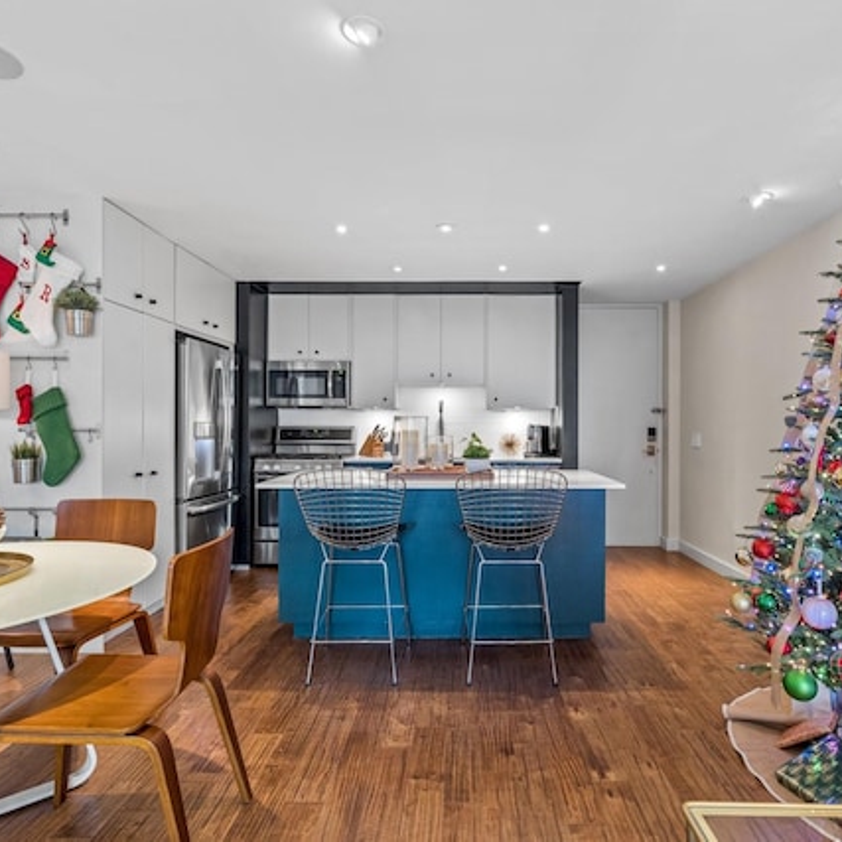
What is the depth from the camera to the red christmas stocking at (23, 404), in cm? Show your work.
Edge pixels: (23, 383), (25, 425)
Real span parallel to the image plane ≈ 22.4 cm
Span in pixels = sqrt((25 - 23)^2 + (425 - 383)^2) = 42 px
Focal length ≈ 600 px
Depth = focal length * real span / span in pixels = 600 * 22.4 / 42 = 320.0 cm
